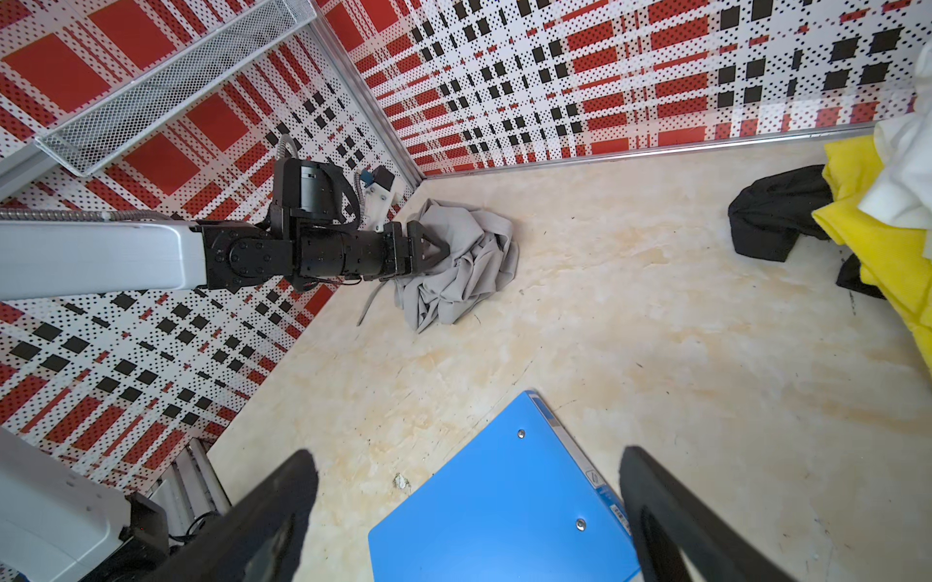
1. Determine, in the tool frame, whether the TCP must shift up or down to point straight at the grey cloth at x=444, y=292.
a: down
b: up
a
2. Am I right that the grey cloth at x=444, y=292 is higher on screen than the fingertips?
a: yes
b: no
a
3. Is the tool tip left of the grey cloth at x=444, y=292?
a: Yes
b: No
b
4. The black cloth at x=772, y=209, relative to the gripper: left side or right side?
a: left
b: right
b
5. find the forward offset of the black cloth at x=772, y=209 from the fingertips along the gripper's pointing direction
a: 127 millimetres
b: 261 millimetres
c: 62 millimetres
b
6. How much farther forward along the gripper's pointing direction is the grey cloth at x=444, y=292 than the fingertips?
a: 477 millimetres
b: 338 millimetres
b
